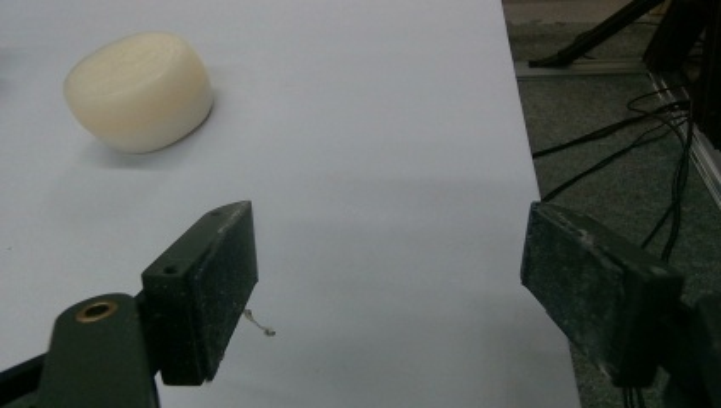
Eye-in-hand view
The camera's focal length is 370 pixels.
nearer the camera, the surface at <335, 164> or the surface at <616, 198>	the surface at <335, 164>
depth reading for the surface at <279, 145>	18.4 centimetres
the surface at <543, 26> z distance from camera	126.8 centimetres
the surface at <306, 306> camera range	13.4 centimetres
